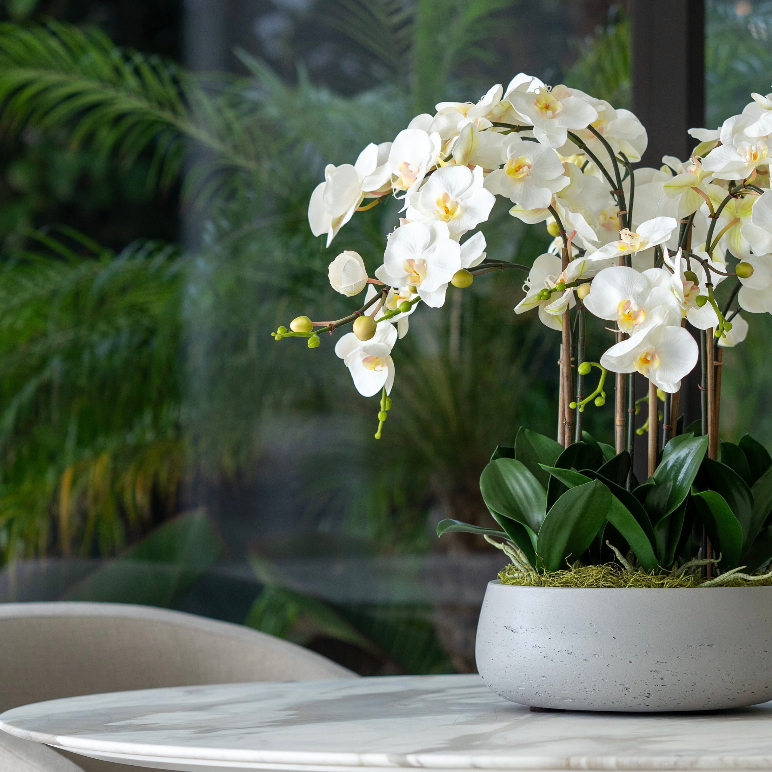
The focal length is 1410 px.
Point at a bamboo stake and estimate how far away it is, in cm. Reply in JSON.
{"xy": [652, 427], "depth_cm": 154.4}
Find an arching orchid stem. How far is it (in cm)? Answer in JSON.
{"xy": [591, 157], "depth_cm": 149.8}
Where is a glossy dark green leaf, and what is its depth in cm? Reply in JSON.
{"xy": [572, 524], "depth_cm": 141.6}
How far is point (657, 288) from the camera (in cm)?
137.3
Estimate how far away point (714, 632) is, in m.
1.394
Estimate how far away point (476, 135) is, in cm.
142.9
